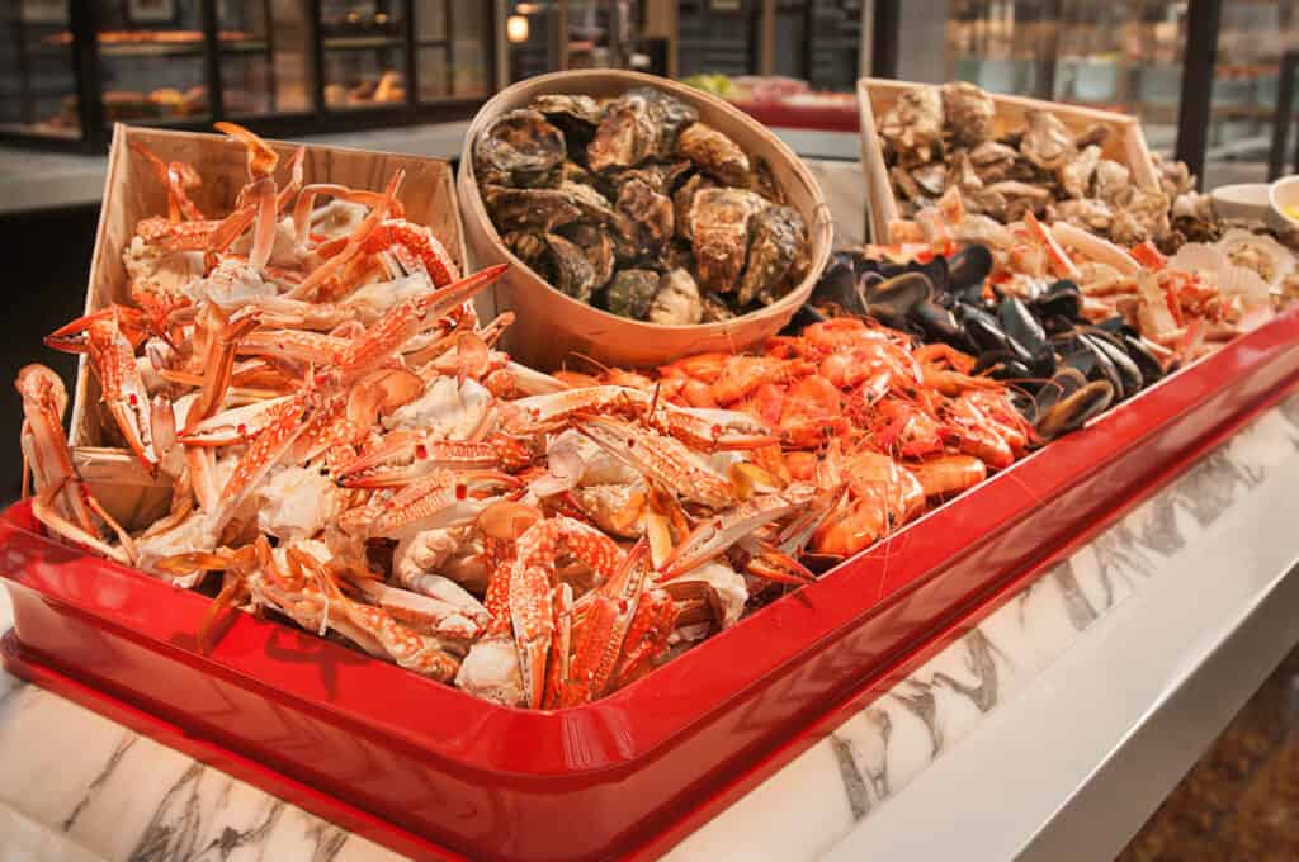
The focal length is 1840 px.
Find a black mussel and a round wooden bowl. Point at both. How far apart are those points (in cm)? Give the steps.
Black mussel: pixel (1070, 402), depth ≈ 140.7 cm
Round wooden bowl: pixel (599, 328), depth ≈ 139.8 cm
Difference in the image plane ≈ 36.4 cm
Depth difference = 140.7 − 139.8 = 0.9 cm
Distance = √(difference in the image plane² + depth difference²) = √(36.4² + 0.9²) = 36.4 cm
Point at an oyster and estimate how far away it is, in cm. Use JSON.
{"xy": [638, 128], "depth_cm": 150.6}
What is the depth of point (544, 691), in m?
1.06
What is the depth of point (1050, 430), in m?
1.42
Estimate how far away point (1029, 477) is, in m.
1.34
